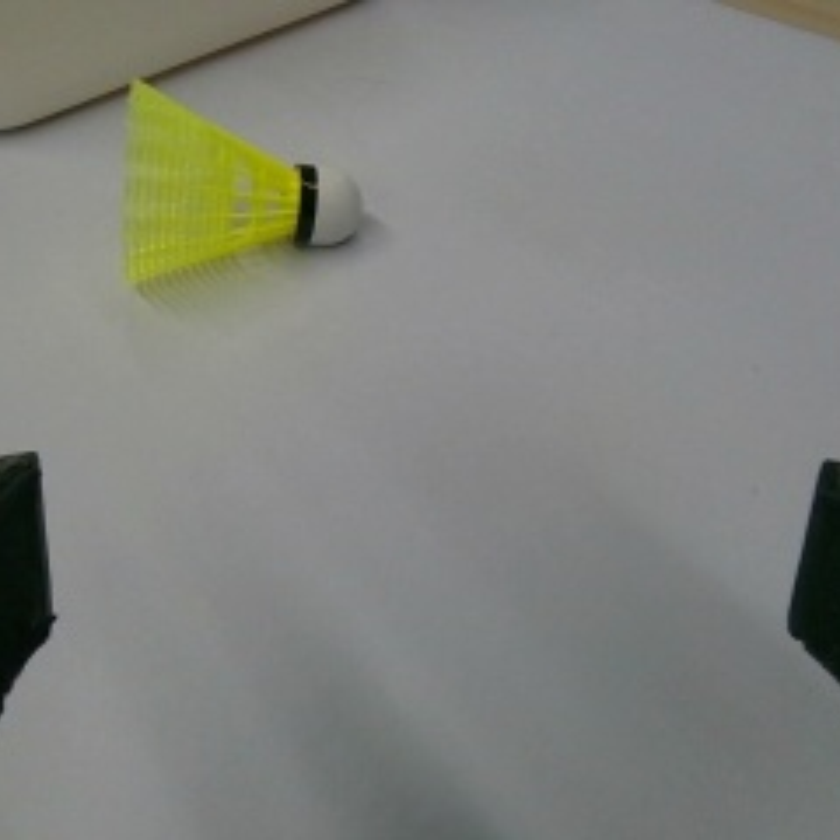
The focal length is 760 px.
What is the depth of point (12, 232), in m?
0.294
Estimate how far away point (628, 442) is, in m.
0.205
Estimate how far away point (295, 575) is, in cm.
18.8
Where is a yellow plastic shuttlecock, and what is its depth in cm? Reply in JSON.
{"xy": [222, 201], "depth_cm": 25.1}
